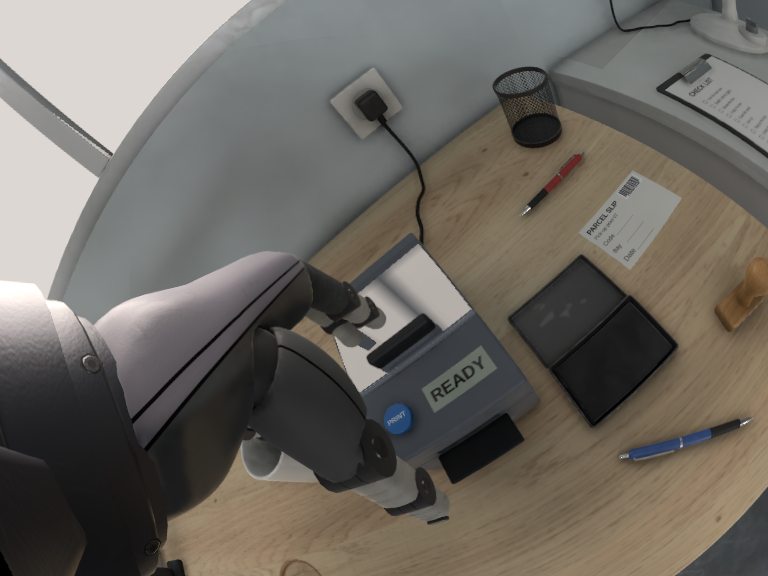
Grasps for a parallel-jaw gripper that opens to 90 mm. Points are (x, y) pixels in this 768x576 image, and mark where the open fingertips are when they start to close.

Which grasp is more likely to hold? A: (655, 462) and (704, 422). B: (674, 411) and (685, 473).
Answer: B

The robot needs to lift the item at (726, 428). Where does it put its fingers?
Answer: [[686, 407], [687, 472]]

